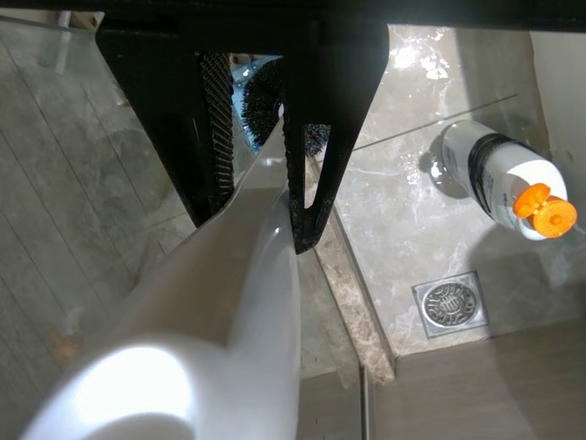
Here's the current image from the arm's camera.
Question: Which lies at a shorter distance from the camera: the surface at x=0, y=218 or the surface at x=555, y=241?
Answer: the surface at x=555, y=241

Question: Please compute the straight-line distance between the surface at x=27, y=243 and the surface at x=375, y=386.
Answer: roughly 652 millimeters

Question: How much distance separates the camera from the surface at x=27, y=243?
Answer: roughly 701 millimeters

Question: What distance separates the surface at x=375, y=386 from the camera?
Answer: roughly 626 millimeters

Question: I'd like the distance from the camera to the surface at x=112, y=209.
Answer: roughly 651 millimeters

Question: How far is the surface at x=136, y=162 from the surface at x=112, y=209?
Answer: roughly 99 millimeters

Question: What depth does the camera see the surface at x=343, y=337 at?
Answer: roughly 618 millimeters

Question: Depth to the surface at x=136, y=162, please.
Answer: roughly 612 millimeters

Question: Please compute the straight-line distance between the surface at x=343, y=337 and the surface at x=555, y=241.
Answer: roughly 345 millimeters

